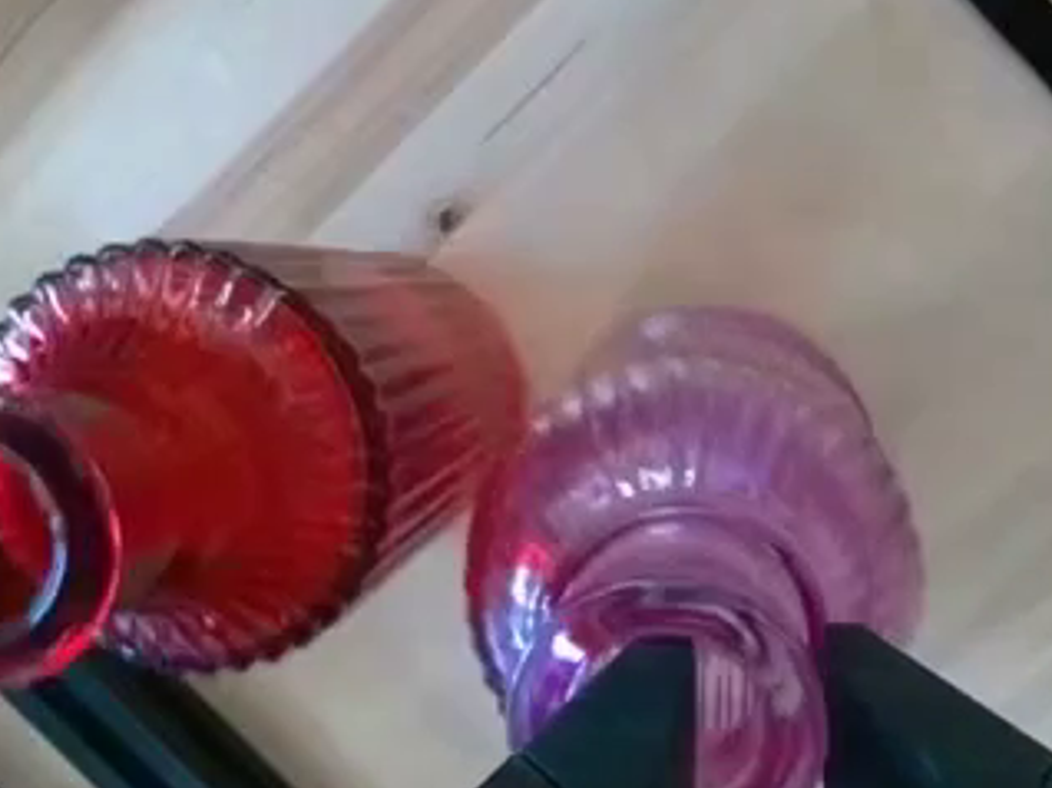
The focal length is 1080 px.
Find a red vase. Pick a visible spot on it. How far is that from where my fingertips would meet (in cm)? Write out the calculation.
Where the fingertips would meet: pixel (770, 673), depth ≈ 11.0 cm
Red vase: pixel (236, 412), depth ≈ 12.5 cm
Forward = object depth - fingertip depth = 12.5 - 11.0 = 1.5 cm
Right of the fingertips ≈ -6.1 cm
Down from the fingertips ≈ -2.8 cm
Straight-line distance = √(forward² + right² + down²) = √(1.5² + (-6.1)² + (-2.8)²) = 6.9 cm
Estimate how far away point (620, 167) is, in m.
0.213
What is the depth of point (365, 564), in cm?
13.9
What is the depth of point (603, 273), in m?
0.217
